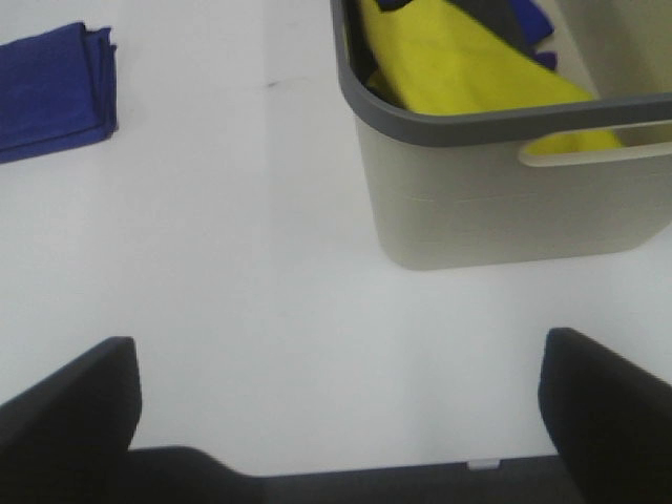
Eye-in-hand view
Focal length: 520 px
> Is the yellow cloth at <473, 74> less than 28 inches out from the lens? (yes/no)
Yes
> Identify whichever of the point at <303, 470> and the point at <229, 265> lies farther from the camera.
The point at <229, 265>
> Please tell me the depth of the point at <207, 232> as seen from the camera. Round it.
18 inches
> From where this photo was taken, how far away is the point at <545, 18>? Round it.
19 inches
